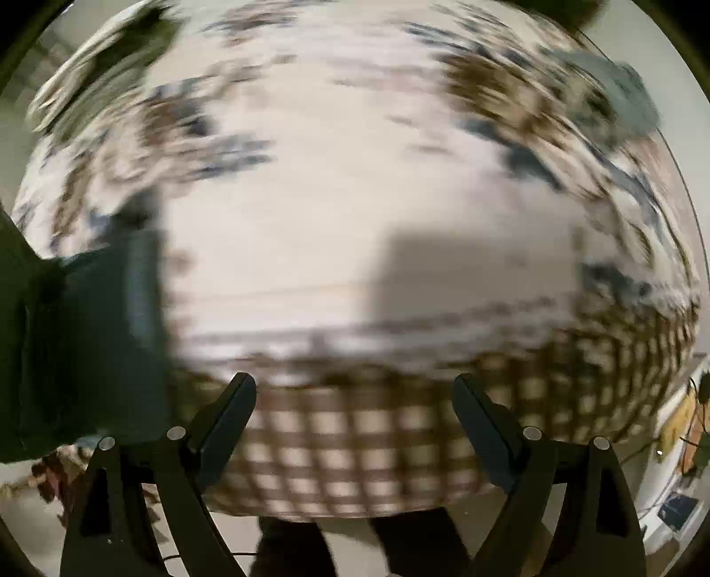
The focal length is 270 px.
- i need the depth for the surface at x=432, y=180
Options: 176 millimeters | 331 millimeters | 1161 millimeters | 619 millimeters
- 176 millimeters
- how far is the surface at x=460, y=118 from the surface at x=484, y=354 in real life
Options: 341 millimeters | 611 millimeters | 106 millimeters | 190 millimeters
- 190 millimeters
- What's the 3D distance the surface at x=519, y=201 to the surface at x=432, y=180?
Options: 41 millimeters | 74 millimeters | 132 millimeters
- 74 millimeters
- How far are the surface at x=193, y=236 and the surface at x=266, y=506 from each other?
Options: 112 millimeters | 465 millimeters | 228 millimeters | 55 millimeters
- 228 millimeters
